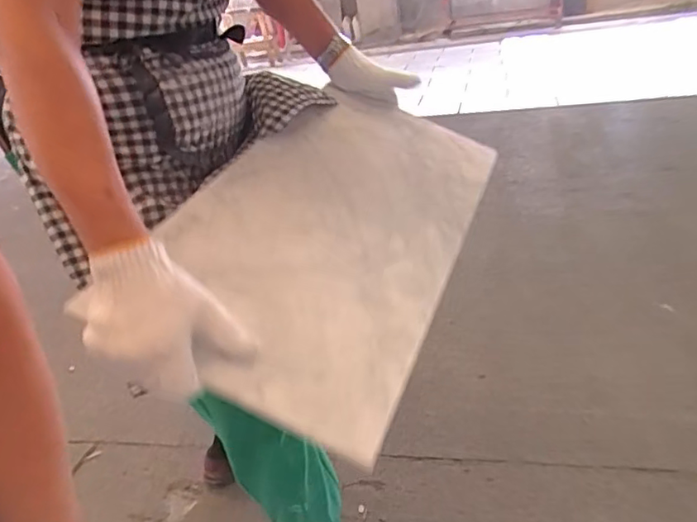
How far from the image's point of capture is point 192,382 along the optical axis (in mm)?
491

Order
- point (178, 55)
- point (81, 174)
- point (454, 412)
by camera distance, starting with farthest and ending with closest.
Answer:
point (454, 412) → point (178, 55) → point (81, 174)

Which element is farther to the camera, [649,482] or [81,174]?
[649,482]

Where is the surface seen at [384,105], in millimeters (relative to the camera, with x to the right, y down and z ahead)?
(60, -254, 921)

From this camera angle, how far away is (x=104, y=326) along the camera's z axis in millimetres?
481

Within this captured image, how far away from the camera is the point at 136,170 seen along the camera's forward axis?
0.705 meters

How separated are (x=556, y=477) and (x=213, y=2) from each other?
103.5cm

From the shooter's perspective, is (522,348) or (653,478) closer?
(653,478)

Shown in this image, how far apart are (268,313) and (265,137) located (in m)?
0.301

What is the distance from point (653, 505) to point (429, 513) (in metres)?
0.421

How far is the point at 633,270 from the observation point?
5.885 ft

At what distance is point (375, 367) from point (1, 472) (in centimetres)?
32.0

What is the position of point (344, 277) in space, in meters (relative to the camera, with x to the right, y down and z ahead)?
(-0.004, 0.018, 0.630)

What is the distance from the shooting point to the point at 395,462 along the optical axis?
1.199 meters

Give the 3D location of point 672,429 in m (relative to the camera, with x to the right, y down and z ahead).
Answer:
(0.686, 0.356, 1.164)

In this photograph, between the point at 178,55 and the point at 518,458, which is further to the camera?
the point at 518,458

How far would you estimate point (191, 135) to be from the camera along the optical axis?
2.388 feet

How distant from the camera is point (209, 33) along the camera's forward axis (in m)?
0.763

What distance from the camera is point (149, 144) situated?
695 millimetres

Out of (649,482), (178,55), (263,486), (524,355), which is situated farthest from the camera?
(524,355)

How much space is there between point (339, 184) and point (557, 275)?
51.29 inches

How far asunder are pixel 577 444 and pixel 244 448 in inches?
28.11

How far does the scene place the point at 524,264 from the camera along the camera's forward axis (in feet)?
6.236
